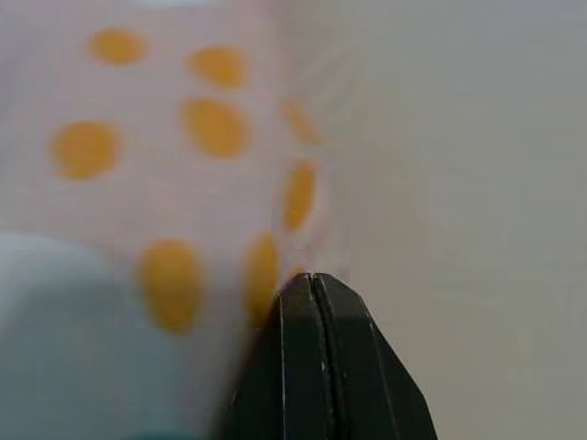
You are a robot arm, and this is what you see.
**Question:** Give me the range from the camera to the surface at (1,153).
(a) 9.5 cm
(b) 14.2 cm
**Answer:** (a) 9.5 cm

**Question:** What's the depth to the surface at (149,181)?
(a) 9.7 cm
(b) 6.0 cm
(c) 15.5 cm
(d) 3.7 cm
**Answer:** (a) 9.7 cm

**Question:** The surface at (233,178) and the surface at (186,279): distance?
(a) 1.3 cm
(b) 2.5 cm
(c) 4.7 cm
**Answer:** (b) 2.5 cm

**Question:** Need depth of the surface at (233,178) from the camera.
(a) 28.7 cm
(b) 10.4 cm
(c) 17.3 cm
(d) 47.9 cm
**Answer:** (b) 10.4 cm

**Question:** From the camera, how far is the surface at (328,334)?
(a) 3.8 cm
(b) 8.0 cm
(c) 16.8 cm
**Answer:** (b) 8.0 cm

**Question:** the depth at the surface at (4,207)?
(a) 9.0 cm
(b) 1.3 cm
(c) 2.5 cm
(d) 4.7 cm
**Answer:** (a) 9.0 cm

